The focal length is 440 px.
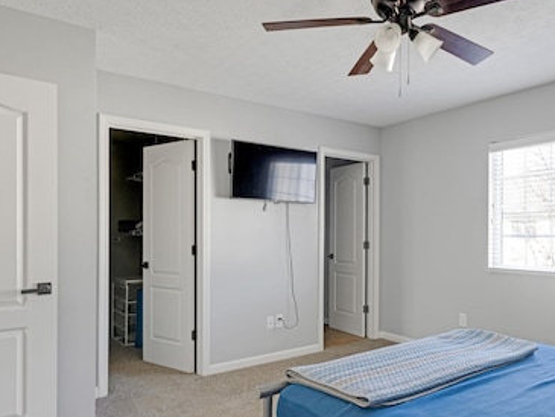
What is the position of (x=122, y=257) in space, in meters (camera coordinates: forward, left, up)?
(6.45, 2.07, -0.70)

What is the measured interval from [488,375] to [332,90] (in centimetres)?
281

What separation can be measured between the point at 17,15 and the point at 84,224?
1.22 meters

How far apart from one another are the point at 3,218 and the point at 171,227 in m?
1.80

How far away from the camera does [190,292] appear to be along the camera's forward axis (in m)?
4.18

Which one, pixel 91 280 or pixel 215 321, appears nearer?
pixel 91 280

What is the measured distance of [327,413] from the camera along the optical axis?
1619 millimetres

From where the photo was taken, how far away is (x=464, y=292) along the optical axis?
4.10 meters

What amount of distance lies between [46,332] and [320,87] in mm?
2691

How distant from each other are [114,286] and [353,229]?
3.07 m

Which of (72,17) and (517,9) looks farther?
(72,17)

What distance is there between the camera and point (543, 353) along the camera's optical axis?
212cm

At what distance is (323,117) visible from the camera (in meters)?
4.83

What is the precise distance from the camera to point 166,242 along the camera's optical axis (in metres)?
4.45

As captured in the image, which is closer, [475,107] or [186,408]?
[186,408]

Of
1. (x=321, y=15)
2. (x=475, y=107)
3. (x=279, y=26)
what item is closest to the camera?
(x=279, y=26)

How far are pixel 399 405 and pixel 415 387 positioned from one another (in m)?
0.13

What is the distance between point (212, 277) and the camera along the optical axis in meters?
4.15

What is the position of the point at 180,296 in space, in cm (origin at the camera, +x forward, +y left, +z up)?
(427, 88, -83)

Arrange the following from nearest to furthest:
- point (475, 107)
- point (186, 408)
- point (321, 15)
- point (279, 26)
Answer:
point (279, 26) < point (321, 15) < point (186, 408) < point (475, 107)

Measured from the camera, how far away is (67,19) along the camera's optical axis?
9.60 feet

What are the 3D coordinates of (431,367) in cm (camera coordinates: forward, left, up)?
(185, -69, -71)

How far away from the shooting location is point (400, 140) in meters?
4.95
